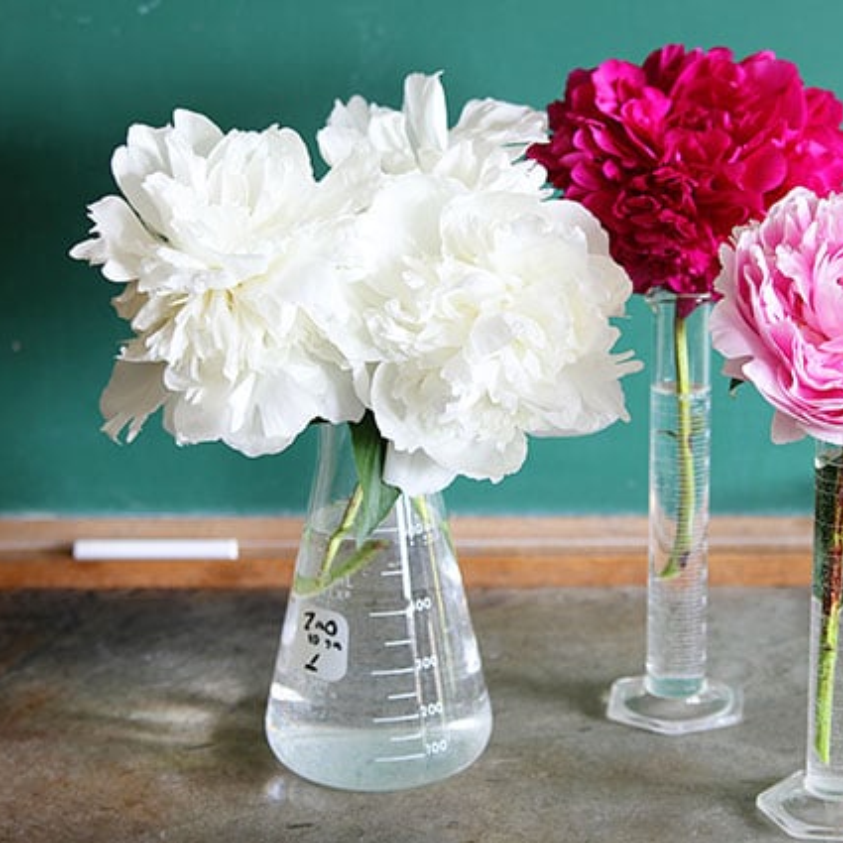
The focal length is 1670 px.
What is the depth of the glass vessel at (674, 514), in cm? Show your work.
Edges: (674, 293), (674, 735)
Real size ≈ 29.2 cm
Apparent size = 735 - 293 = 442 px
Distance = focal length * real size / apparent size = 1670 * 29.2 / 442 = 110.3 cm
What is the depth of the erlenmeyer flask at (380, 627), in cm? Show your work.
Edges: (346, 428), (279, 763)
Real size ≈ 21.0 cm
Apparent size = sqrt((346 - 279)^2 + (763 - 428)^2) = 342 px
Distance = focal length * real size / apparent size = 1670 * 21.0 / 342 = 102.5 cm
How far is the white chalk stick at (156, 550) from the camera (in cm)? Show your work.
Edges: (71, 549), (239, 549)
Real size ≈ 13.7 cm
Apparent size = 239 - 71 = 168 px
Distance = focal length * real size / apparent size = 1670 * 13.7 / 168 = 136.2 cm
